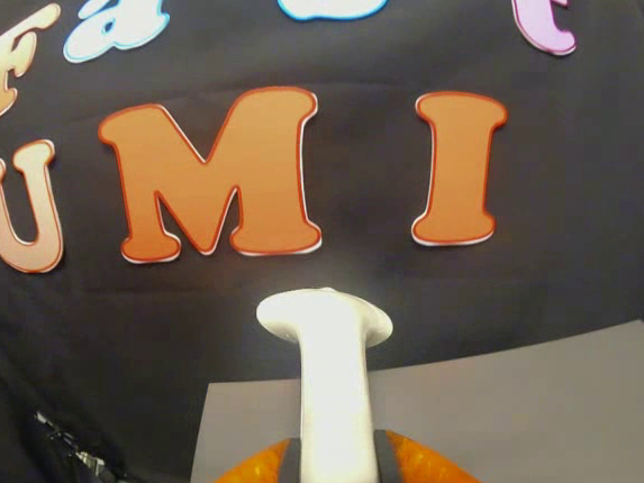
1. depth of the spot at (208,142) relative to the white garment steamer @ (332,402), how much more
43.4 centimeters
2. does the spot at (441,94) sit closer to the lens than the grey table @ (579,425) does
(Y/N)
N
3. What distance is the spot at (78,72) from the camera at?
49.7 centimeters
4. need distance the spot at (392,419) to the grey table @ (579,425)
17.0 centimeters
5. Which has the larger depth value, the spot at (143,353) or the spot at (392,419)?
The spot at (143,353)
